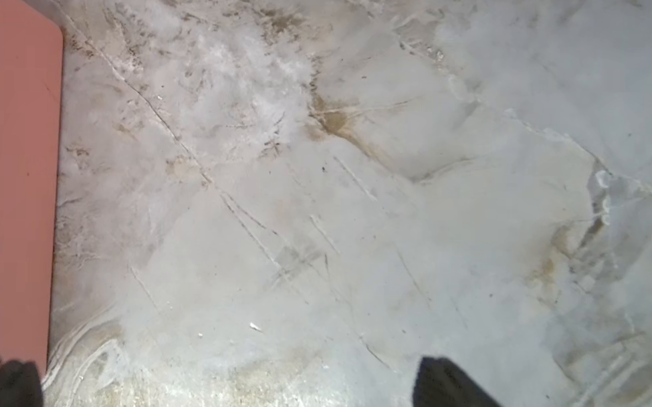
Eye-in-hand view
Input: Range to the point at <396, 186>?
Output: approx. 25.8 cm
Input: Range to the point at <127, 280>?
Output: approx. 26.6 cm
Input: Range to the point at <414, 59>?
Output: approx. 25.0 cm
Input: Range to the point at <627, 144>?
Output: approx. 25.5 cm
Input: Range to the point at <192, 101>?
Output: approx. 25.3 cm
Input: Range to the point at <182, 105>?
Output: approx. 25.4 cm
